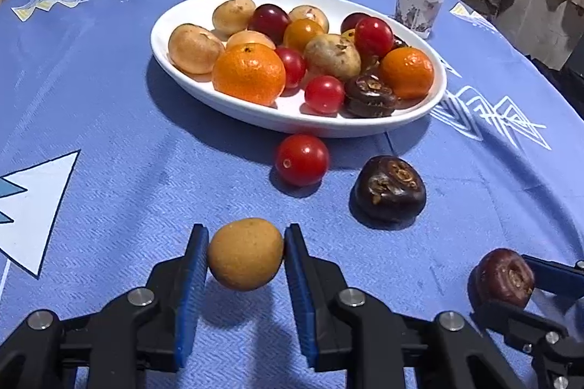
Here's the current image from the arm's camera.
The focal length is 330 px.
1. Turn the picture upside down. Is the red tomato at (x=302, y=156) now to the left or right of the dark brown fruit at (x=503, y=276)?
right
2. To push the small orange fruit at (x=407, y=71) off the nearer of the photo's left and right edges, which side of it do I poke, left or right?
left
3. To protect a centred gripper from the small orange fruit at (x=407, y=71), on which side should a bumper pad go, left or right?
right
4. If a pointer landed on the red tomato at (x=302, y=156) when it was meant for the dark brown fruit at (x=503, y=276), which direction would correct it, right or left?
right
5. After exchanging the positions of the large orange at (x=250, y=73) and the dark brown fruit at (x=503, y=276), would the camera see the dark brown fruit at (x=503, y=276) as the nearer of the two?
no
